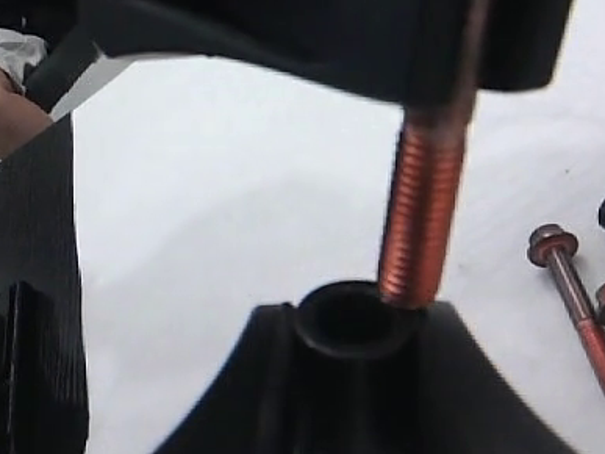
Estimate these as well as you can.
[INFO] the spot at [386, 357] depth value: 10.3 centimetres
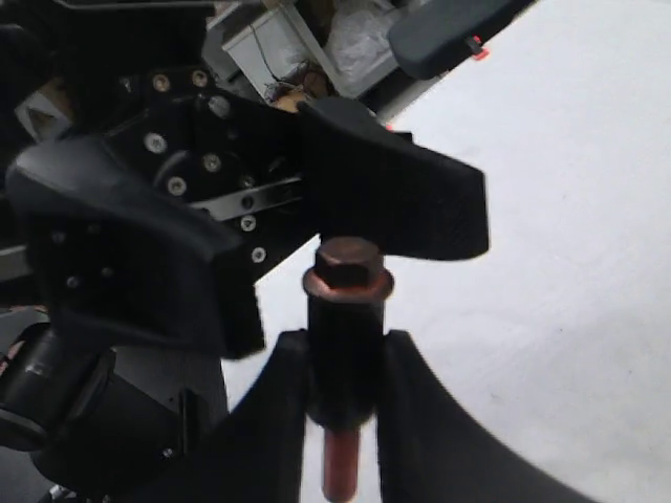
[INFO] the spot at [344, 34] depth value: 230.6 centimetres
